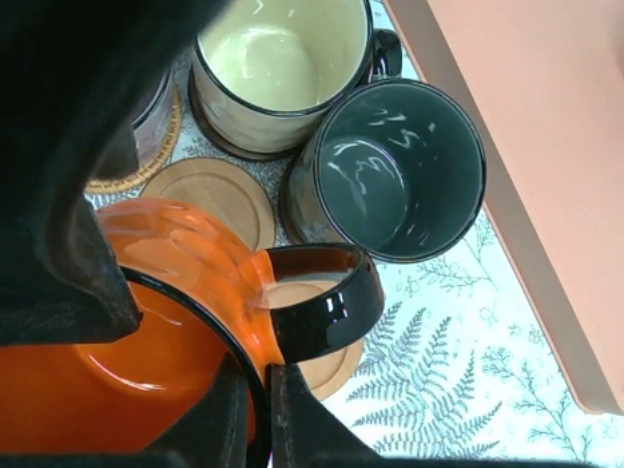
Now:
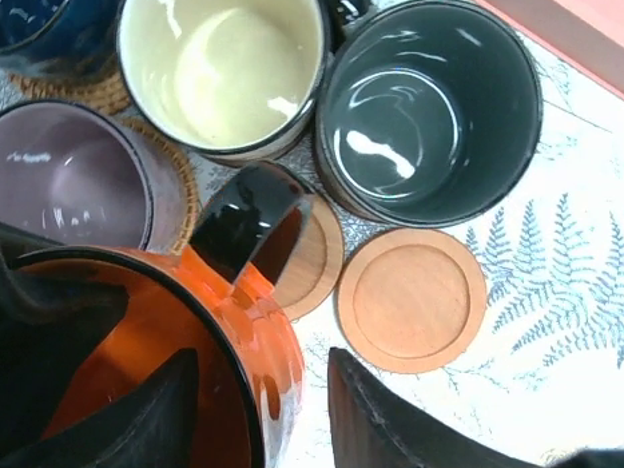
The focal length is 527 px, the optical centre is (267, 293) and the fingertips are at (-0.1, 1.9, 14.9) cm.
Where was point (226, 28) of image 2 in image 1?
[275, 39]
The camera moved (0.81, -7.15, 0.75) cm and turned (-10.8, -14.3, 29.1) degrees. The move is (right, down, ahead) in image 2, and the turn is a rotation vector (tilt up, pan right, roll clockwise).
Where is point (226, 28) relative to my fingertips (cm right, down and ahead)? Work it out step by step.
Same point in image 1: (275, 39)
Lens distortion: small
Corrected for the turn = (275, 39) rotated by (10.8, 14.3, -29.1) degrees = (243, -96)
Disparity in y = -96 - 28 = -124 px
Pixels from centre = -96 - 293 = -389 px
Depth = (focal length * move down - pixels from centre * move ahead) / disparity = (527 * (-7.15) - (-389) * 0.75) / (-124) = (-3768.05 - (-291.75)) / (-124) = -3476.3 / (-124) = 28.0 cm
Right of the camera = (x - centre x) * depth / focal length = (226 - 267) * 28.0 / 527 = -2.2 cm
Down from the camera = (y - centre y) * depth / focal length = (28 - 293) * 28.0 / 527 = -14.1 cm
From the fingertips = (right, down, depth) - fingertips = (-2.2, -14.1, 28.0) - (-0.1, 1.9, 14.9) = (-2.1, -16.0, 13.1) cm
Between the fingers? no
